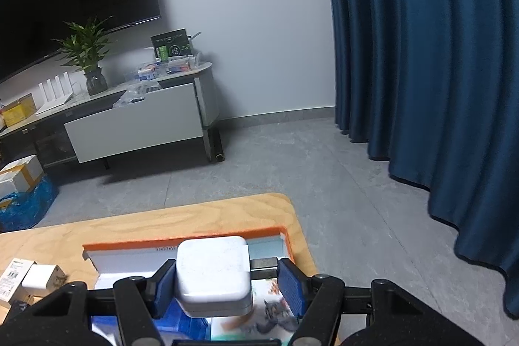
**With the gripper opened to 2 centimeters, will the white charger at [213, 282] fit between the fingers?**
nope

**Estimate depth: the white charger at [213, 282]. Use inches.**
4.7 inches

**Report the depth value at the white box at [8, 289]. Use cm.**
26.5 centimeters

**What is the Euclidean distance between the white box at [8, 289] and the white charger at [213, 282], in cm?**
33.0 centimeters

